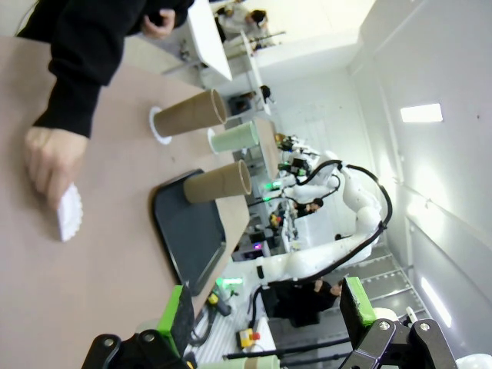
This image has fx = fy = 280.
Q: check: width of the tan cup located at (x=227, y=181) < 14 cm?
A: yes
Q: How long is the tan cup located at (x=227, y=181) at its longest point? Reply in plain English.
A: Lengthwise, the tan cup located at (x=227, y=181) comes in at around 17.0 cm.
